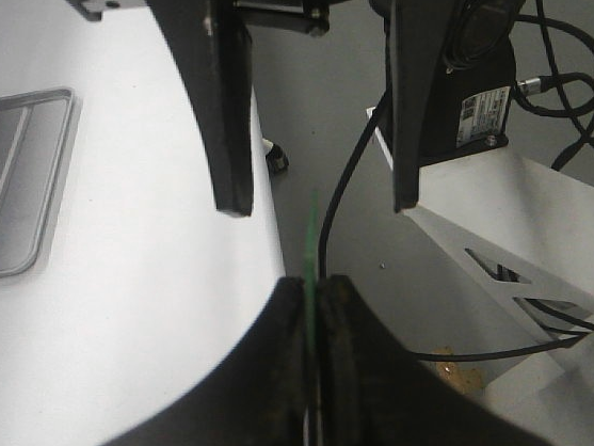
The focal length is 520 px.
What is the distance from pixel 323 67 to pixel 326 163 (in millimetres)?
474

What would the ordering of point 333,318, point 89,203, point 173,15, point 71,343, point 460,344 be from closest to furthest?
point 333,318 → point 173,15 → point 71,343 → point 89,203 → point 460,344

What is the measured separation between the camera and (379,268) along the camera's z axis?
1.28m

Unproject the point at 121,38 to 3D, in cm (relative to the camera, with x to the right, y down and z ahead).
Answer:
(-21.0, -22.0, 62.3)

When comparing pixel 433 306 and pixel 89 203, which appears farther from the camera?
pixel 433 306

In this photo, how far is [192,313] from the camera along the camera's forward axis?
37.1 centimetres

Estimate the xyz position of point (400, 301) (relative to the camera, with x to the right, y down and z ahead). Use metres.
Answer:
(0.240, 0.181, 1.218)

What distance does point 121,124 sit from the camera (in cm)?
51.8

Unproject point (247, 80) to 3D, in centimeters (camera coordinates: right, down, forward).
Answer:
(-1.6, -4.8, 17.4)

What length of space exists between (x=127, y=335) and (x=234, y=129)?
0.848 ft

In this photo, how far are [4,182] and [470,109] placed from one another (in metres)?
0.41

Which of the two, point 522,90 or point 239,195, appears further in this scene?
point 522,90

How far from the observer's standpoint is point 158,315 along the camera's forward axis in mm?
374

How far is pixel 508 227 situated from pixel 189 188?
0.863 feet

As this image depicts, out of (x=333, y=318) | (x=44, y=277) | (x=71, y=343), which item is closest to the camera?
(x=333, y=318)

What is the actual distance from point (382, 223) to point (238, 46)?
122.4 cm

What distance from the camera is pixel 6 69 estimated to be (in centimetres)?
60.9

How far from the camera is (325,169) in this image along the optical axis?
1.51m

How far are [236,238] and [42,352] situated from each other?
5.98 inches

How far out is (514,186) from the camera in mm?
414

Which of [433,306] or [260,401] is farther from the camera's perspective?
[433,306]

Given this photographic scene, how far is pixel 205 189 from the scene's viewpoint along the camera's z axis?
1.462ft

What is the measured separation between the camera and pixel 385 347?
0.288ft
